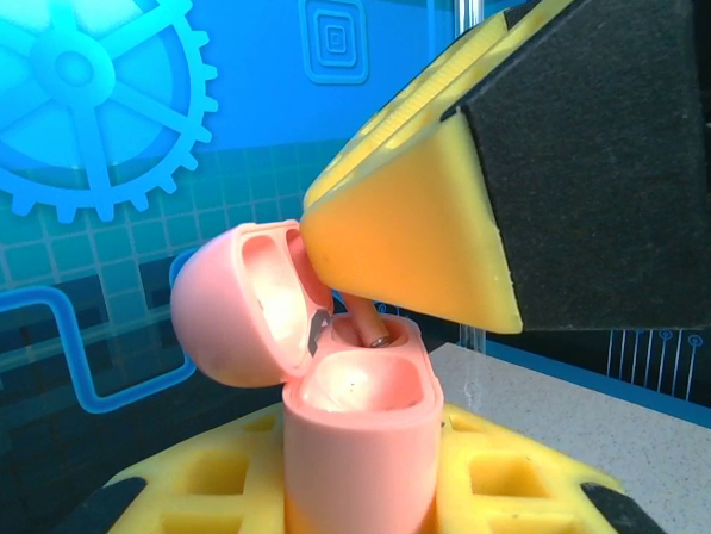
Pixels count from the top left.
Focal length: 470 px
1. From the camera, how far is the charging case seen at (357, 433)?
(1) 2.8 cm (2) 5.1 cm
(2) 5.1 cm
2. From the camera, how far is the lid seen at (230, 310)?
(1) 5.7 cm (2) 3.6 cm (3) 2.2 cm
(1) 5.7 cm
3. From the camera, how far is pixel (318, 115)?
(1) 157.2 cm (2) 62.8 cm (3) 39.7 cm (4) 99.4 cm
(2) 62.8 cm
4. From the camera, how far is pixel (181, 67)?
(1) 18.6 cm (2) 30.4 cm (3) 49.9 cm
(3) 49.9 cm
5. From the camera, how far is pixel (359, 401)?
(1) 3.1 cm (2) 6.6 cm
(2) 6.6 cm
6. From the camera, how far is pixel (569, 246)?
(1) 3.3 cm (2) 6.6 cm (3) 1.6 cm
(2) 6.6 cm
